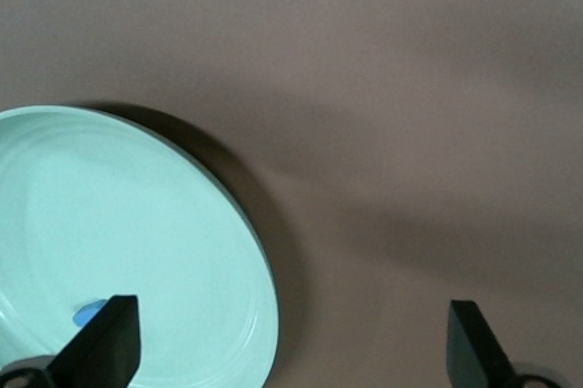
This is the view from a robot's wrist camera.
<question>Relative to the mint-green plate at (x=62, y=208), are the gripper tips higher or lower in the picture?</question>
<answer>lower</answer>
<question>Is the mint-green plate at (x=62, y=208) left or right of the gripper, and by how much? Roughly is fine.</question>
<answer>135 millimeters to the left</answer>
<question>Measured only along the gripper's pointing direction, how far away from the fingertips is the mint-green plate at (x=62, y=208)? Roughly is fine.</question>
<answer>~122 millimeters</answer>
